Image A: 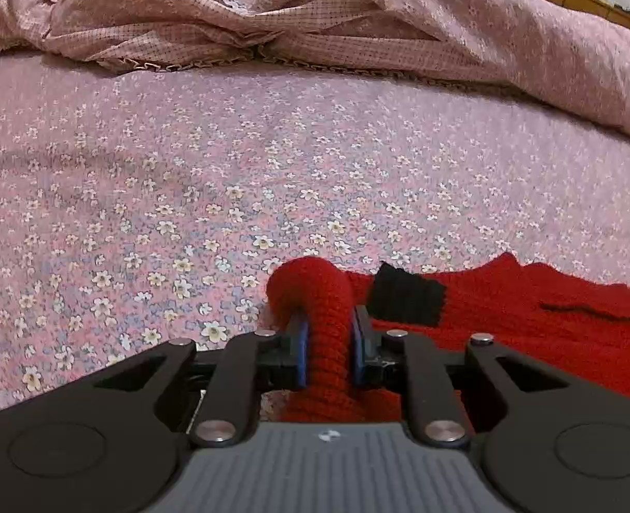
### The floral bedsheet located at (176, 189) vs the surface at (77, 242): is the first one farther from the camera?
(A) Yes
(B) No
A

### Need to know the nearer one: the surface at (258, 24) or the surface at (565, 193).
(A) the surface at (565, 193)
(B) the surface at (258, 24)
A

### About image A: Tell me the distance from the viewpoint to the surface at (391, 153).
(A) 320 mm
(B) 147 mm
A

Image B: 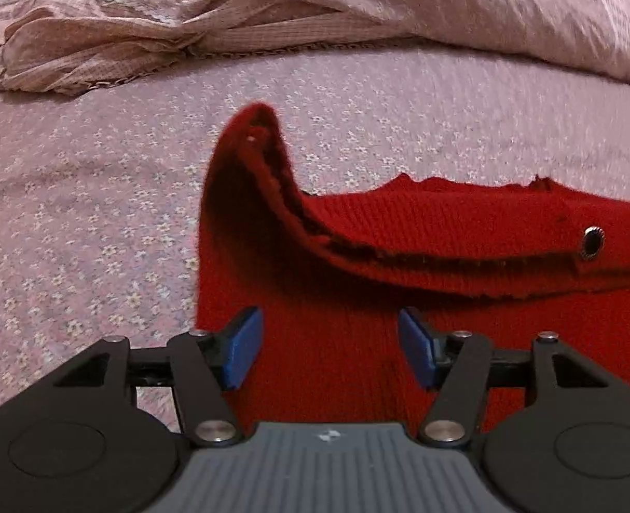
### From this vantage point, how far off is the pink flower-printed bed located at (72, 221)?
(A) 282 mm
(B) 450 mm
A

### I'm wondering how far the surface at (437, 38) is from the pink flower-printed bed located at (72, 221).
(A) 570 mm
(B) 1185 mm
A

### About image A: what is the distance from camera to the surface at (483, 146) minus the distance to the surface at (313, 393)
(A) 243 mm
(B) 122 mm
A

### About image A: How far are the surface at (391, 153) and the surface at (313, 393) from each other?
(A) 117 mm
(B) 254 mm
B

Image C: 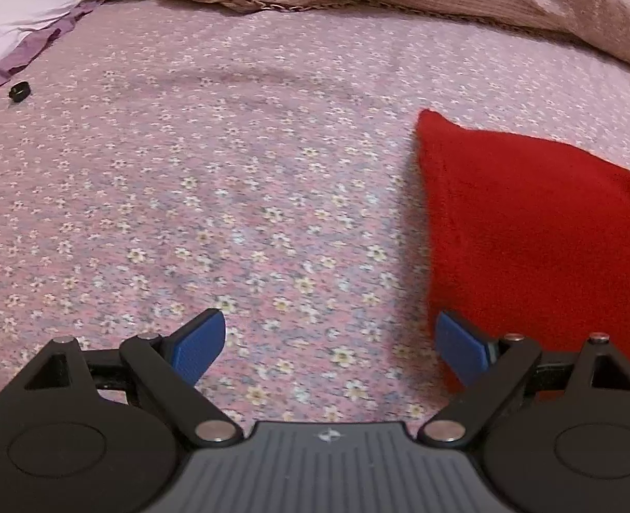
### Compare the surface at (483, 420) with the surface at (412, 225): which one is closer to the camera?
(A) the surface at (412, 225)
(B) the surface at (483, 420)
B

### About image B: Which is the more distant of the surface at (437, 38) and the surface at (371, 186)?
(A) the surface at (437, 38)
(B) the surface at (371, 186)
A

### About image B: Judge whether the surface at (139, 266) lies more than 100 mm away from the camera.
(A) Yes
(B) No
A

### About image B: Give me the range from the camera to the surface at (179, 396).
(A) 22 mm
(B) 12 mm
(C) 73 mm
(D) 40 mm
C

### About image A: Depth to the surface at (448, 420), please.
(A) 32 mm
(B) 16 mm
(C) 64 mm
C

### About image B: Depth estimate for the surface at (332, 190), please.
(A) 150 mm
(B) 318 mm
B

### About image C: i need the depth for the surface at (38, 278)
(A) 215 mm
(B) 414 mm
A

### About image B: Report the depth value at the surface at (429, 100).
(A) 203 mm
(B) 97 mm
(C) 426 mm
C

